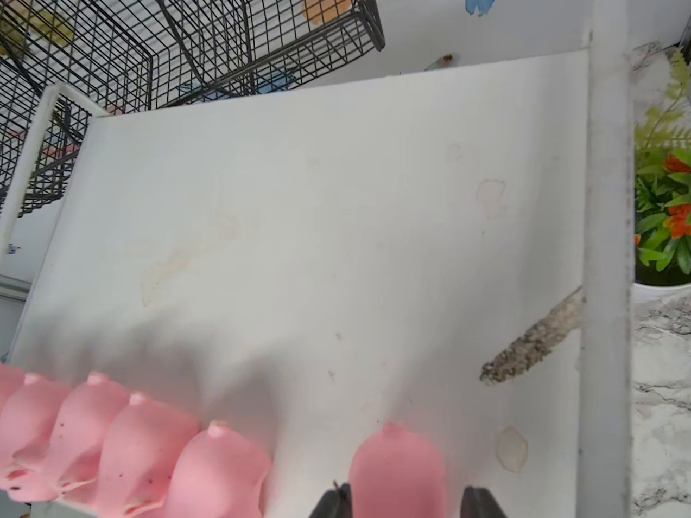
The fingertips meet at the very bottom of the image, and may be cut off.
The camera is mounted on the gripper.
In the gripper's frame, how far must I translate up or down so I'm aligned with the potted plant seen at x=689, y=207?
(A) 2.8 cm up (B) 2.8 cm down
(A)
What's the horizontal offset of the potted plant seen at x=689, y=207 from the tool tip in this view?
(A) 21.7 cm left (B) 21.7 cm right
(B)
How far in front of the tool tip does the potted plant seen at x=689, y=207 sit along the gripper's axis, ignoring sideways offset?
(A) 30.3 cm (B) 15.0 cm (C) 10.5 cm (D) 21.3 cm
(D)
